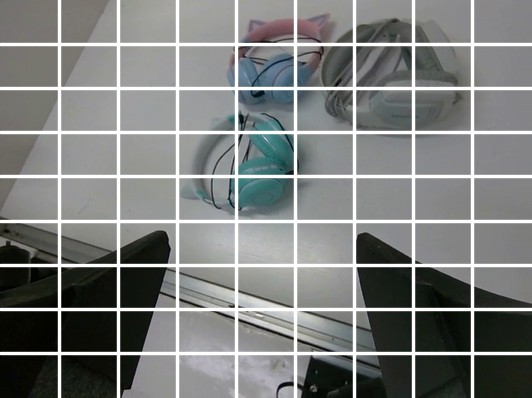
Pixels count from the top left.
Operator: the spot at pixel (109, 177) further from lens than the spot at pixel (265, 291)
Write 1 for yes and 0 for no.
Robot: 1
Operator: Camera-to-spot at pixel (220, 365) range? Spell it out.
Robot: Nineteen inches
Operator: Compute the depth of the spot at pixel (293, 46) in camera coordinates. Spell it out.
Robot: Twenty-five inches
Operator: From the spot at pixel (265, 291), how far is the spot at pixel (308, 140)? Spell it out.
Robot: Ten inches
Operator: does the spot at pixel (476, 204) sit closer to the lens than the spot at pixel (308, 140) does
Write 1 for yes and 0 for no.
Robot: 1
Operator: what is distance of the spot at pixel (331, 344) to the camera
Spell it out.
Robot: Eighteen inches
